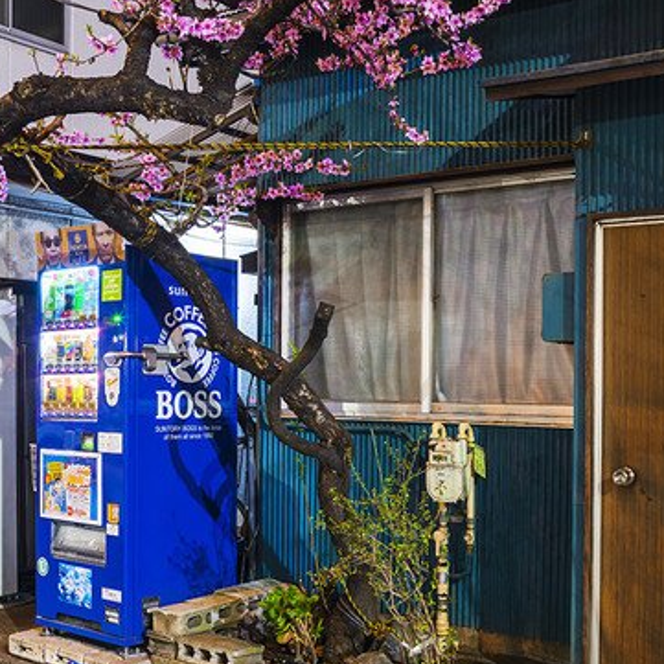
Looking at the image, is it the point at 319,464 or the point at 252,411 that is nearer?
the point at 319,464

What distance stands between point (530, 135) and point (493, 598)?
3.09 metres

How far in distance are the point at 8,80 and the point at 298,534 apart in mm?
6585

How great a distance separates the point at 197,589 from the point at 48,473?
141cm

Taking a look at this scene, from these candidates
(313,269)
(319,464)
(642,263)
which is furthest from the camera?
(313,269)

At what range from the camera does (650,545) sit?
5.84m

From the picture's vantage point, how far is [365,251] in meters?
7.89

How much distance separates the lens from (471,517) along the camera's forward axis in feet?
23.0

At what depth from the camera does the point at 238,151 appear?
23.1ft

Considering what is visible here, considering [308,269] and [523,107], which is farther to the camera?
[308,269]

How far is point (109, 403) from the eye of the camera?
7400mm

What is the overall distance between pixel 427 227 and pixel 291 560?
8.96 ft

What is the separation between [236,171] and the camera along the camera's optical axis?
27.7 feet

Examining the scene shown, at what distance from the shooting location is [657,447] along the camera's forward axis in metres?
5.80

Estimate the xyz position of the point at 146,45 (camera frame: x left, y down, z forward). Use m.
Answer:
(1.25, -1.94, 6.89)

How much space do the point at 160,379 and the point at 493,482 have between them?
7.91ft

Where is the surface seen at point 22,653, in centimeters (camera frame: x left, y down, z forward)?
(221, 229, 762)

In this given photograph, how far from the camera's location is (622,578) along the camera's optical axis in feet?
19.5

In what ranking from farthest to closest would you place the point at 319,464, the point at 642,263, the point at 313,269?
1. the point at 313,269
2. the point at 319,464
3. the point at 642,263

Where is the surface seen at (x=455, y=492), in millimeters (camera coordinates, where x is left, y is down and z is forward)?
(-771, 997, 6740)

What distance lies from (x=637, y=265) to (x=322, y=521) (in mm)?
2910

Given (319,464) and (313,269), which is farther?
(313,269)

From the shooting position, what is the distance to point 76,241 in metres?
7.68
